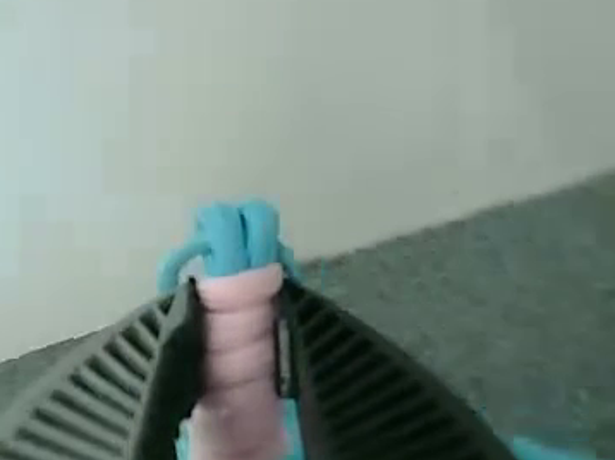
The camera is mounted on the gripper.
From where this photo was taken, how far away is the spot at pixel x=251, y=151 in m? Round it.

Its depth is about 0.48 m.

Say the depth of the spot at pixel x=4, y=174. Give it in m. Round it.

0.46 m, roughly.

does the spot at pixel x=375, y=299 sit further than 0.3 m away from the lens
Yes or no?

Yes.

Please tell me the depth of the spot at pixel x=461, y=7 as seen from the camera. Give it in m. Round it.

Roughly 0.44 m.

